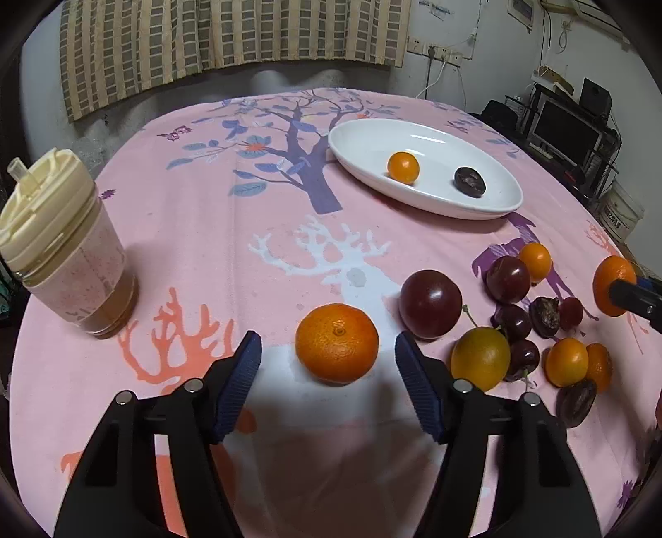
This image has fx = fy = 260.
Operator: Of the spot at (249,212) and the spot at (255,157), is the latter farther from the camera?
Robot: Yes
Operator: What is the distance between the camera and the spot at (363,152)? A rough figure will do.
Robot: About 30 centimeters
Operator: From this vantage point, how far off is the spot at (438,66)? A rough figure will do.
Robot: About 86 centimeters
Operator: Looking at this photo, what's the depth of the spot at (161,188)? A rough figure will do.
Robot: About 24 centimeters
